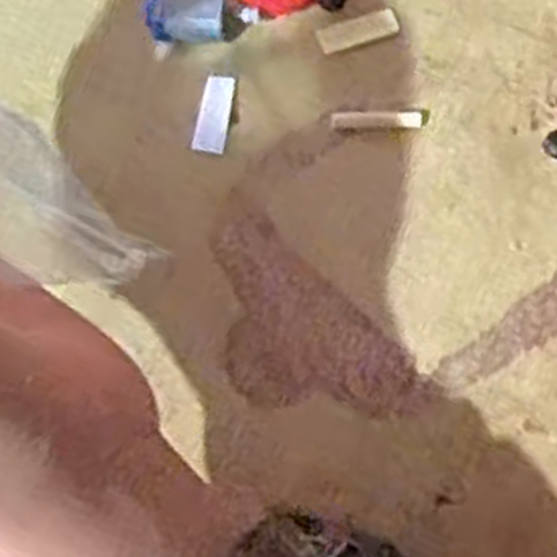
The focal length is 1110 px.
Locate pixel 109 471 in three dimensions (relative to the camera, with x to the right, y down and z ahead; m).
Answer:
(-0.036, 0.041, 0.250)

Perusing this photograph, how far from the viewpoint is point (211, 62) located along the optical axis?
376mm

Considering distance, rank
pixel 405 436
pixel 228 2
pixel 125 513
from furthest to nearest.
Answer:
1. pixel 228 2
2. pixel 405 436
3. pixel 125 513

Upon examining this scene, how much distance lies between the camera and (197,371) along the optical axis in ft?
1.143

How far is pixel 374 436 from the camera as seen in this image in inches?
13.36

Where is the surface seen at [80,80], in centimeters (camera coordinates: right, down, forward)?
(-6.8, -6.8, 38.1)

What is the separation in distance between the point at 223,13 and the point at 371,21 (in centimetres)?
5.2

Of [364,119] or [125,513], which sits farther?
[364,119]

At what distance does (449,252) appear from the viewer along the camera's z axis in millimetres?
353

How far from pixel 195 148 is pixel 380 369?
0.311 feet

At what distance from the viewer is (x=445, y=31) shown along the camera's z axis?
376 mm

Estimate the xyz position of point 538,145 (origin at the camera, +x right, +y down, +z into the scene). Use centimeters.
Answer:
(8.6, -4.4, 36.1)

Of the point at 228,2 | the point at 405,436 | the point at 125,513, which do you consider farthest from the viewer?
the point at 228,2

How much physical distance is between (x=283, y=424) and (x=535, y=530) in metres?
0.079

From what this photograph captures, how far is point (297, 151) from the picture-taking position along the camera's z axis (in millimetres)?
365

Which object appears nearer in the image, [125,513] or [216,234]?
[125,513]

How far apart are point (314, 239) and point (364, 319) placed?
3.1cm

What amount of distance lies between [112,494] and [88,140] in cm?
16.0

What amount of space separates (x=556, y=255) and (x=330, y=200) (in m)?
0.075

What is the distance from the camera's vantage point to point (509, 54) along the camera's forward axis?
1.219 feet

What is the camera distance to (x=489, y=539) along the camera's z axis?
0.328 meters

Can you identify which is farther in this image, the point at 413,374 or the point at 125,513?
the point at 413,374

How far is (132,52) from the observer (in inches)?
15.04
